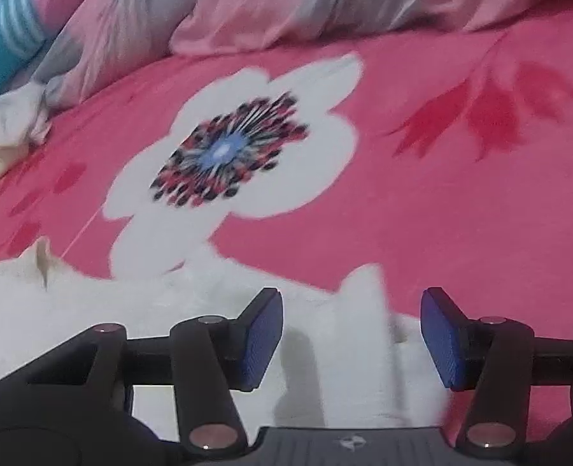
Compared with pixel column 75, row 166, is pixel column 410, row 339 closer to the camera? Write 1 for yes and 0 for no. 1
Compared with pixel column 491, row 211, is pixel column 221, row 405 closer to the camera? Write 1 for yes and 0 for no. 1
Compared with pixel column 292, row 373, is pixel column 172, row 231 closer to the camera? Write 1 for yes and 0 for no. 0
What is the distance between pixel column 75, row 166 and pixel column 491, row 211, measured point to point? A rough figure will do. 45 cm.
Camera-to-pixel column 529, row 123 range? A rough figure will do. 25 cm.
Judging from the image, how far is pixel column 172, row 231 from pixel column 292, row 373? A rough figure will do. 18 cm.
